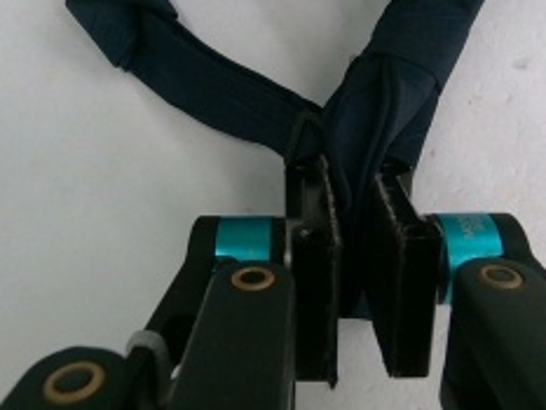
is the camera less than 8 cm away from the dark strap at (205, 92)
no
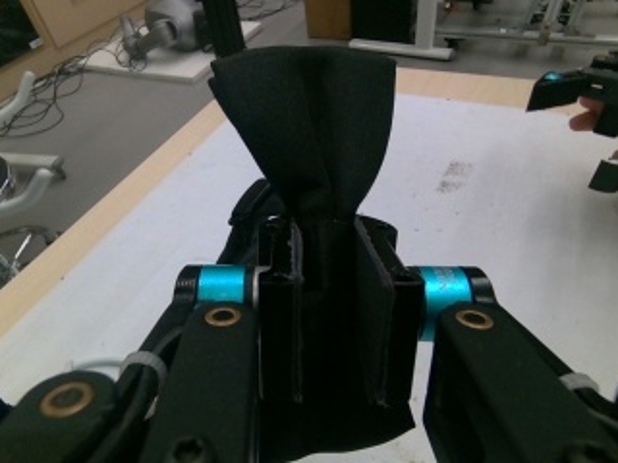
is the camera less than 5.6 cm away from the folded black cloth at (311, 136)
no
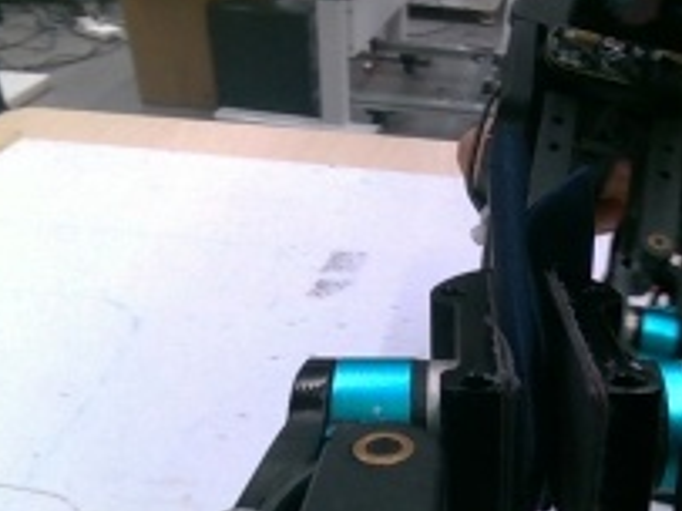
is the camera less than 100 cm away from the spot at (398, 129)
no
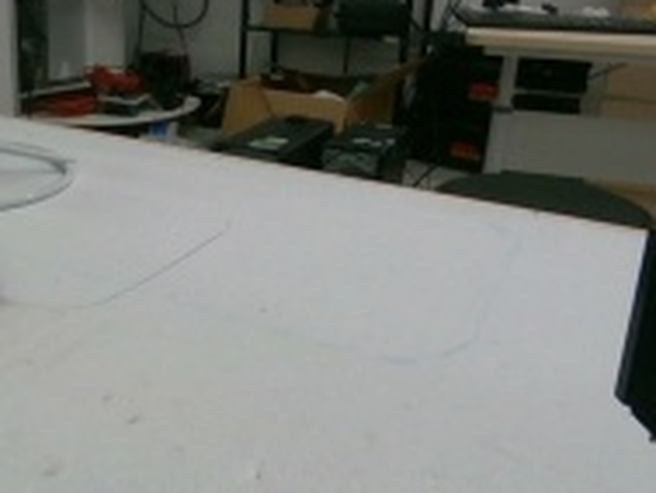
is the camera less than 53 cm away from the spot at (383, 359)
yes
